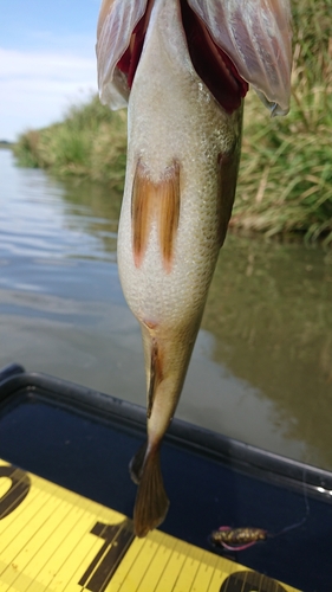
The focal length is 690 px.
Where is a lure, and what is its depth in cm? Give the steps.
Pixel: (238, 538)
Edges: (212, 539), (266, 535)
Size in pixels = sqrt((266 - 212)**2 + (539 - 535)**2) = 54 px
Actual size ~ 5.0 cm
Depth = focal length * actual size / size in pixels = 690 * 5.0 / 54 = 63.9 cm
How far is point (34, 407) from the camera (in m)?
0.799
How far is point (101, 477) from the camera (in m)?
0.701
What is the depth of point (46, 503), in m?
0.631
